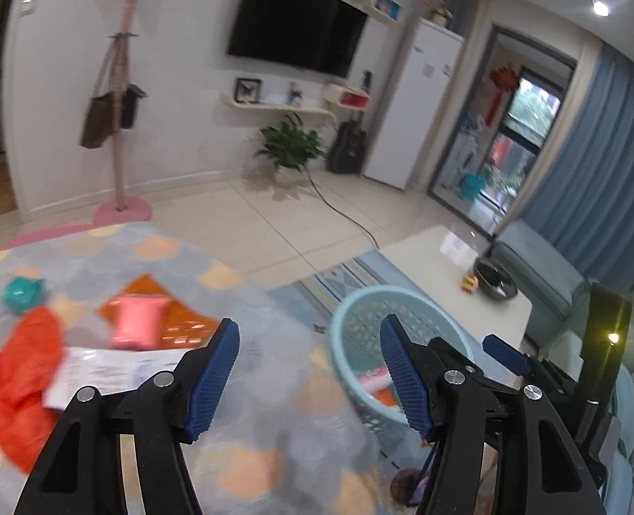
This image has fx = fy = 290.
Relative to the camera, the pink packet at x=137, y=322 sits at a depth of 20 cm.
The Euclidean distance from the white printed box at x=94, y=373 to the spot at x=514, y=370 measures 34 cm.
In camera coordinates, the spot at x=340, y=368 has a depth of 36 cm.
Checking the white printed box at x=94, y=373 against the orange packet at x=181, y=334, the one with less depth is the white printed box.
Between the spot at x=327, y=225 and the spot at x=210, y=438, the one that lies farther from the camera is the spot at x=327, y=225.
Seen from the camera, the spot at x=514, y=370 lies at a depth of 19 cm.
